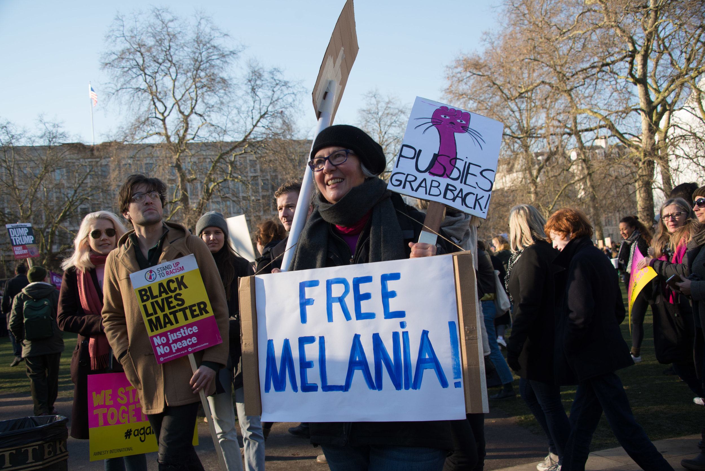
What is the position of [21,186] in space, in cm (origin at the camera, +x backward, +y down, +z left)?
(-3294, -312, 2090)

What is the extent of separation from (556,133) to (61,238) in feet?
109

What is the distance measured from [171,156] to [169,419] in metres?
23.5

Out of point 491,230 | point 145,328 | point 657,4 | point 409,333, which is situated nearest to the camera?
point 409,333

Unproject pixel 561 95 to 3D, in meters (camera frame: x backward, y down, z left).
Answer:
(-18.59, -5.00, -7.43)

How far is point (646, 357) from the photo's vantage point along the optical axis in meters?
7.63

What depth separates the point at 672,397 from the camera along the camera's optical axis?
17.7 ft

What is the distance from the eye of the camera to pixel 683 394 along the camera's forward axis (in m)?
5.50

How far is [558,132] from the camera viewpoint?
63.4ft

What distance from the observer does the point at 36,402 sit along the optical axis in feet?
20.3

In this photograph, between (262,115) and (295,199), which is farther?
(262,115)

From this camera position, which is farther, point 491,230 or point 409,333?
point 491,230

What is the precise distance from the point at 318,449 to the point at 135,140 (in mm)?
22584

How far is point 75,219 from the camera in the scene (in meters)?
41.6

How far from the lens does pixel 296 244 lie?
7.06ft

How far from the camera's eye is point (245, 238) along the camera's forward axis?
19.2ft

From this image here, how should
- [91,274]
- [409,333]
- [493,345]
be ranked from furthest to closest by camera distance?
[493,345], [91,274], [409,333]

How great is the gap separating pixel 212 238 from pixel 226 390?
1.16 m

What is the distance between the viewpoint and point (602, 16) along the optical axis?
18109mm

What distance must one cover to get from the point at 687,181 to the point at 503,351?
11.7 metres

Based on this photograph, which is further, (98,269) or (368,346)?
(98,269)

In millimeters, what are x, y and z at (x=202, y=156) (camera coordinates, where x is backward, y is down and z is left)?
(-26516, -4000, 7620)

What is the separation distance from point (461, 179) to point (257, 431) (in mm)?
2403
